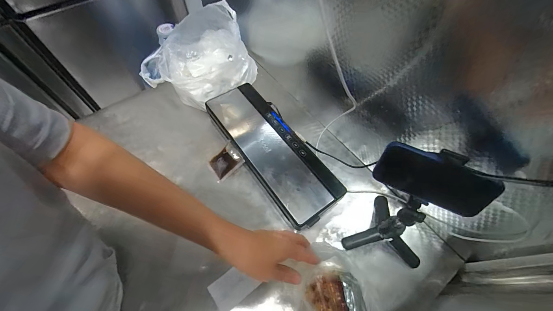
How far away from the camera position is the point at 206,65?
62.5 cm

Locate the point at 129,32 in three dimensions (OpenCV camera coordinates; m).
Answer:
(-0.819, -0.685, 1.352)

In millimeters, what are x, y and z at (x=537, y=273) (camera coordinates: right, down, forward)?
(365, 165, 339)

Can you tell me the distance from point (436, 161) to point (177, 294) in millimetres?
478

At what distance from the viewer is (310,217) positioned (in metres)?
0.456

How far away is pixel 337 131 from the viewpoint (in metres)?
0.623

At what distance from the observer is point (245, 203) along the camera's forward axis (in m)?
0.527

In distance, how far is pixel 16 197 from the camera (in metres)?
0.220

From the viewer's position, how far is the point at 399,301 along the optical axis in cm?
44.2

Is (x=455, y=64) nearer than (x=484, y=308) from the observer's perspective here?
No

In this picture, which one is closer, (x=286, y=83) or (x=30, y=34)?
(x=286, y=83)

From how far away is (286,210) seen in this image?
0.464 meters

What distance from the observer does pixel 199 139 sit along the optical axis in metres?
0.621

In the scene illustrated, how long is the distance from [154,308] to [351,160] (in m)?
0.503

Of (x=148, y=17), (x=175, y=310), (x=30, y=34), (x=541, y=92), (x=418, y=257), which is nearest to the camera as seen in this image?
(x=175, y=310)

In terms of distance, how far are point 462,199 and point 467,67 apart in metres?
0.549

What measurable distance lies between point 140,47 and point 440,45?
56.62 inches

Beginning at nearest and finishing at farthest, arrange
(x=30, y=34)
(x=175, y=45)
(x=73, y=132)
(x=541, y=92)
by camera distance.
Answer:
(x=73, y=132)
(x=175, y=45)
(x=541, y=92)
(x=30, y=34)

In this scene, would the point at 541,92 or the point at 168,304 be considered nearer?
the point at 168,304

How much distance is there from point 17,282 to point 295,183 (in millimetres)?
387

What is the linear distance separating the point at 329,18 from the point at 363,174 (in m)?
0.399

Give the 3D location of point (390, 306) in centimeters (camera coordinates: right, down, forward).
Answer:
(20.6, 27.2, 43.9)

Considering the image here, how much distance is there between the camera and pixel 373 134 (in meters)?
0.592
